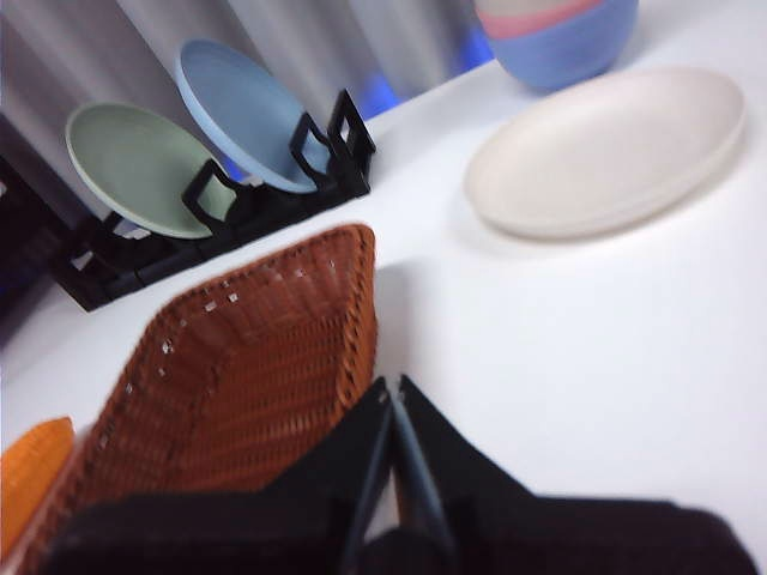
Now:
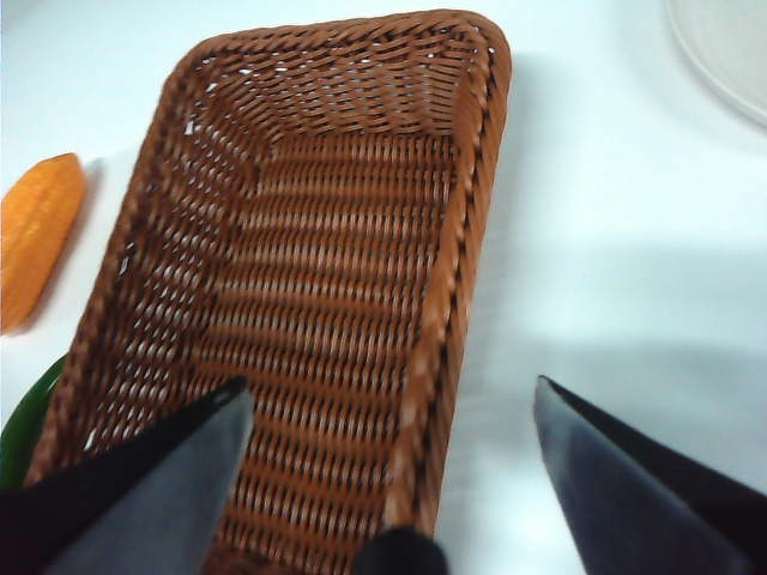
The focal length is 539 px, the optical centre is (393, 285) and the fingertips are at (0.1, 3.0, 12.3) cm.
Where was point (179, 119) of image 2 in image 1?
[157, 344]
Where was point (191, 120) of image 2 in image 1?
[166, 344]
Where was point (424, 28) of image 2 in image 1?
[322, 237]
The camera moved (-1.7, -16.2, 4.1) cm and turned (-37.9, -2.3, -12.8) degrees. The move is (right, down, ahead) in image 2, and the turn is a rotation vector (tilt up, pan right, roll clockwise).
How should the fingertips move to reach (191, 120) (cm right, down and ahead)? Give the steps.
Match in image 1: (166, 344)
Lens distortion: small
With the camera's turn undone = (166, 344) rotated by (37.9, 2.3, 12.8) degrees = (186, -107)
Parallax in y = -107 − 120 = -227 px
Pixels from centre = -107 − 285 = -392 px
Depth = (focal length × move down − pixels from centre × move ahead) ÷ parallax = (539 × (-16.2) − (-392) × 4.1) ÷ (-227) = (-8731.8 − (-1607.2)) ÷ (-227) = -7124.6 ÷ (-227) = 31.4 cm
Right of the camera = (x − centre x) × depth ÷ focal length = (191 − 393) × 31.4 ÷ 539 = -11.8 cm
Down from the camera = (y − centre y) × depth ÷ focal length = (120 − 285) × 31.4 ÷ 539 = -9.6 cm
Offset = (right, down, depth) − fingertips = (-11.8, -9.6, 31.4) − (0.1, 3.0, 12.3) = (-11.9, -12.6, 19.1) cm
Between the fingers? no
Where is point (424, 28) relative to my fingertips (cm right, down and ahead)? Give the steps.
Match in image 1: (322, 237)
Lens distortion: small
With the camera's turn undone = (322, 237) rotated by (37.9, 2.3, 12.8) degrees = (390, -233)
Parallax in y = -233 − 28 = -261 px
Pixels from centre = -233 − 285 = -518 px
Depth = (focal length × move down − pixels from centre × move ahead) ÷ parallax = (539 × (-16.2) − (-518) × 4.1) ÷ (-261) = (-8731.8 − (-2123.8)) ÷ (-261) = -6608 ÷ (-261) = 25.3 cm
Right of the camera = (x − centre x) × depth ÷ focal length = (424 − 393) × 25.3 ÷ 539 = 1.5 cm
Down from the camera = (y − centre y) × depth ÷ focal length = (28 − 285) × 25.3 ÷ 539 = -12.1 cm
Offset = (right, down, depth) − fingertips = (1.5, -12.1, 25.3) − (0.1, 3.0, 12.3) = (1.4, -15.1, 13.0) cm
Between the fingers? no
